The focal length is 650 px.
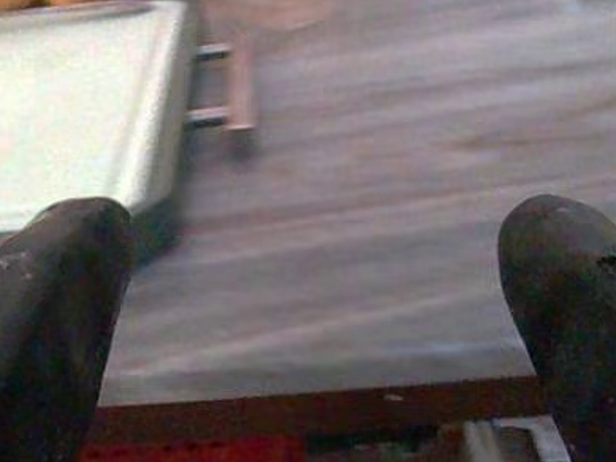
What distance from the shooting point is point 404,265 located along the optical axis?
225 mm

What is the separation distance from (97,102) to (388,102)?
0.468 ft

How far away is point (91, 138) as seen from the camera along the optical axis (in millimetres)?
269

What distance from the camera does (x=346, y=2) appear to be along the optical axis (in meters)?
0.461

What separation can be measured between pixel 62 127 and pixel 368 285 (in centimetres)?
15.6

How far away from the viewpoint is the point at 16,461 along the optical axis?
63 mm

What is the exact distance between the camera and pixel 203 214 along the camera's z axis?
254 millimetres

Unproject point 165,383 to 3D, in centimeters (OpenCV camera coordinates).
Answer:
(-4.3, 4.6, 19.6)

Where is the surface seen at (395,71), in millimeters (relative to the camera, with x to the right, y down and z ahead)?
(48, -88, 356)

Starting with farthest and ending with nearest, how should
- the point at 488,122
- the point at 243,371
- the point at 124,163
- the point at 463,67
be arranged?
1. the point at 463,67
2. the point at 488,122
3. the point at 124,163
4. the point at 243,371

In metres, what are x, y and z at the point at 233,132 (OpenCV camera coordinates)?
(-0.033, -0.044, 0.287)

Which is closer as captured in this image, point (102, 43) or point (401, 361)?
point (401, 361)

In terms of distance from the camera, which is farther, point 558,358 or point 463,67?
point 463,67

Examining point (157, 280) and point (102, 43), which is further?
point (102, 43)

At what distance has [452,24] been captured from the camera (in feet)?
1.350

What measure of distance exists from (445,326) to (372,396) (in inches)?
1.22

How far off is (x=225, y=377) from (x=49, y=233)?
124 mm

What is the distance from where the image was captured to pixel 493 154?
0.280 m

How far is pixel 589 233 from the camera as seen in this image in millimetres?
86

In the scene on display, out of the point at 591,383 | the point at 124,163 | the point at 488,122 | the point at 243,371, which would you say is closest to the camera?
the point at 591,383

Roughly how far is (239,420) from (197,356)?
2.6 cm

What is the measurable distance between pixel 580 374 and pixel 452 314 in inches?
4.97

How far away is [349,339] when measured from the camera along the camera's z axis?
0.655ft
